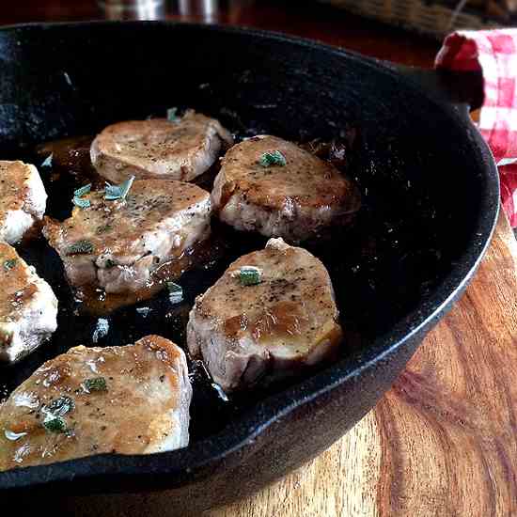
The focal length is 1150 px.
Compared with the spot at [85, 410], the spot at [381, 291] is farther from the lens by 6.5 cm.
The distance from the seared pork medallion near [130, 232] to the spot at [148, 435] is 9.9 cm.
The estimated distance from the spot at [381, 291] to the spot at [85, 410] is 12.6 cm.
